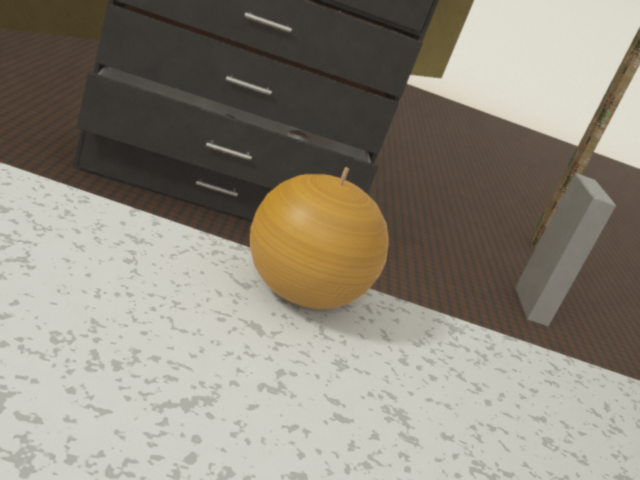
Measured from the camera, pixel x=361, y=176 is 1.88 metres away.
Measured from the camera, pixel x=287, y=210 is 0.40 metres away.
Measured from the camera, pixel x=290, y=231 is 0.39 metres away.
